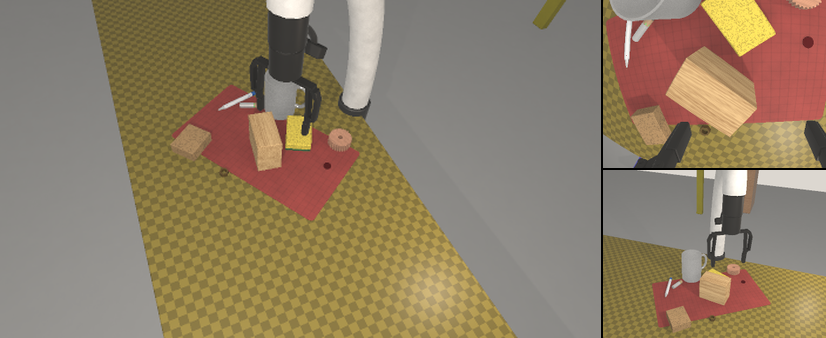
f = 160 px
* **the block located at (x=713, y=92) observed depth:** 0.192 m
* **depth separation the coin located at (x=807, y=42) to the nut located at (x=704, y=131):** 0.097 m
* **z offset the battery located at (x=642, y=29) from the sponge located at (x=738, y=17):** 0.041 m
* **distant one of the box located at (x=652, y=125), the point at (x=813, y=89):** the box located at (x=652, y=125)
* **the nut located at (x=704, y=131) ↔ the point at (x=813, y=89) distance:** 0.230 m
